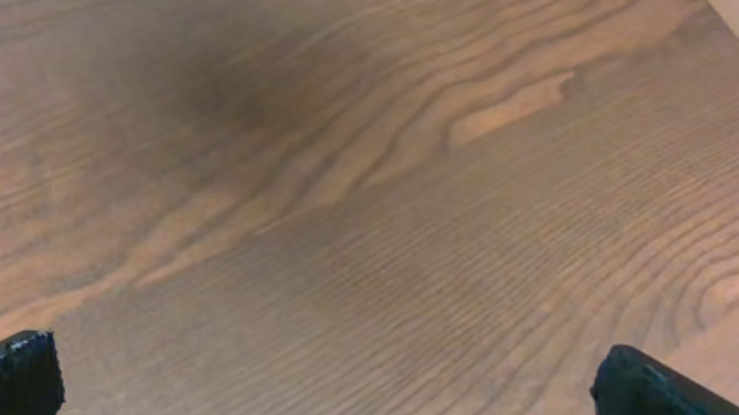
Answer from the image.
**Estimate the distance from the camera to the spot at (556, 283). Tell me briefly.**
The depth of the spot at (556, 283) is 0.384 m.

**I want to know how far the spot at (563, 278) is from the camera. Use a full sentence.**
The range from the camera to the spot at (563, 278) is 0.387 m.

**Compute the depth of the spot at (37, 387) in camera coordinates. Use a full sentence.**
The z-distance from the camera to the spot at (37, 387) is 0.089 m.

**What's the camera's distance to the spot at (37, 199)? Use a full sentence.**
From the viewpoint of this photo, the spot at (37, 199) is 0.331 m away.

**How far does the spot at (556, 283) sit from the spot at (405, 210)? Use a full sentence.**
The actual distance between the spot at (405, 210) and the spot at (556, 283) is close to 0.109 m.

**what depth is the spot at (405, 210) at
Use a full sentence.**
Relative to the camera, the spot at (405, 210) sits at a depth of 0.378 m.

